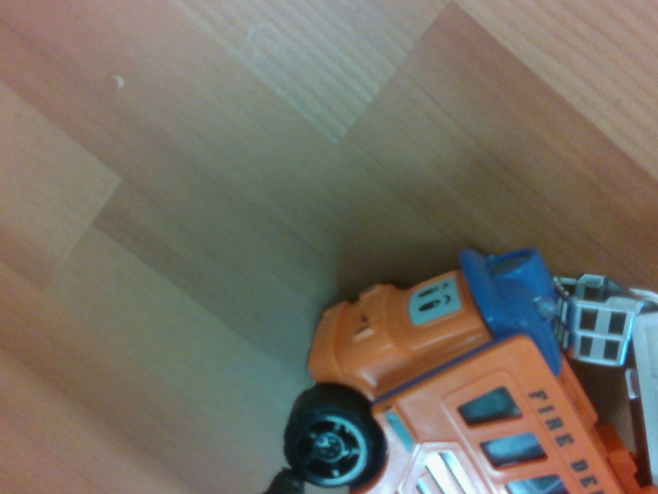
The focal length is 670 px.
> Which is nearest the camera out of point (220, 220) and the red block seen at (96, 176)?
I can't see the red block here.
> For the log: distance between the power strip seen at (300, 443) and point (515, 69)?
I'd need a view that shows the power strip, and this one doesn't.
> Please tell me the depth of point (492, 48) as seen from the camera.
0.140 m
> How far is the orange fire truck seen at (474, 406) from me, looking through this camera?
0.123 m
